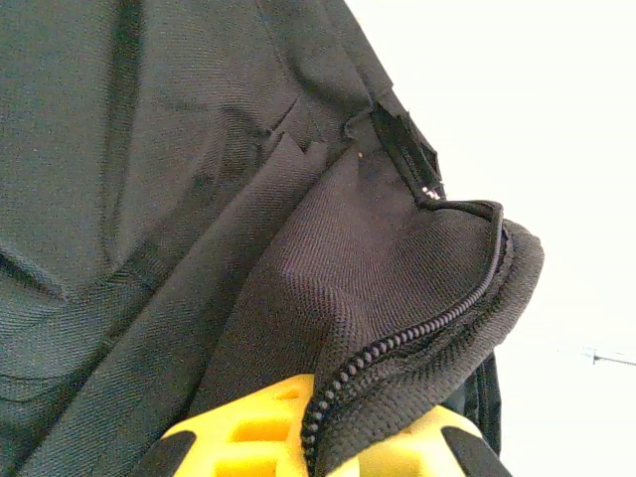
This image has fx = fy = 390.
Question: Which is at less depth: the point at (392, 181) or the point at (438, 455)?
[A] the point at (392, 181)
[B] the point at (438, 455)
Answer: B

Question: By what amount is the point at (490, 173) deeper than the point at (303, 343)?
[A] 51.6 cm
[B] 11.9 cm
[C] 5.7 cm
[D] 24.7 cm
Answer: D

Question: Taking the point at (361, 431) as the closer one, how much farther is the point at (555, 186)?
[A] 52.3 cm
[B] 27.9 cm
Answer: B

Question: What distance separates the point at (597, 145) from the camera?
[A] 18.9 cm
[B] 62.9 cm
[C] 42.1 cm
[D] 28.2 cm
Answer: D

